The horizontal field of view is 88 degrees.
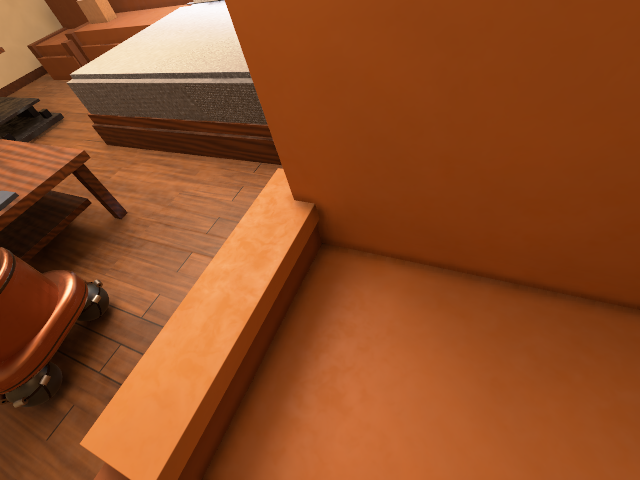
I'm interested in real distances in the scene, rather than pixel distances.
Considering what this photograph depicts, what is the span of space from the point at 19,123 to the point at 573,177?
4431 millimetres

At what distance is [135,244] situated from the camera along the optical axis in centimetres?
185.1

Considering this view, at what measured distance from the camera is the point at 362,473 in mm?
623

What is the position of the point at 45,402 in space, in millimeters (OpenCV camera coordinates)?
(-1108, 656, 1335)

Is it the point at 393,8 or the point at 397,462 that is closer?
the point at 393,8

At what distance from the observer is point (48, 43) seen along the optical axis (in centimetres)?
386.3

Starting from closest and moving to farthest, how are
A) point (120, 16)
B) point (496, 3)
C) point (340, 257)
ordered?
1. point (496, 3)
2. point (340, 257)
3. point (120, 16)

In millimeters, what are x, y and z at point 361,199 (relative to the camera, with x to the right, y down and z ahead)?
(99, -97, 792)

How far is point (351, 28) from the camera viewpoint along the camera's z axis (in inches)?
20.04

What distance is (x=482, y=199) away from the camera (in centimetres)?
65.4

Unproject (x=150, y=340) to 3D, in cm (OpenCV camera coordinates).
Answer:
(-73.1, 43.3, 142.7)

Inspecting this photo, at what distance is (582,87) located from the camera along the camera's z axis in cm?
45.0

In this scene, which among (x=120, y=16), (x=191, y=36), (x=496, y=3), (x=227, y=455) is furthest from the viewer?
(x=120, y=16)

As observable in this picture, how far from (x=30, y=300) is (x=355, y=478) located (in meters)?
1.289

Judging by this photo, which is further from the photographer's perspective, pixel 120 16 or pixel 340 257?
pixel 120 16

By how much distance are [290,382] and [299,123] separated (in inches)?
22.59

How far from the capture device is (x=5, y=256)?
1.189 metres

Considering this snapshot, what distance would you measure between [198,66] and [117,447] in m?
1.966

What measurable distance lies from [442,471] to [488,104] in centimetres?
63.9

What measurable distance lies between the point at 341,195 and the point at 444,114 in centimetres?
31.6

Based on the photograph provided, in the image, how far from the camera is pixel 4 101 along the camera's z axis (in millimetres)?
3208

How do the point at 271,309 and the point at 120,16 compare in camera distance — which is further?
the point at 120,16

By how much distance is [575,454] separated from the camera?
58.1cm
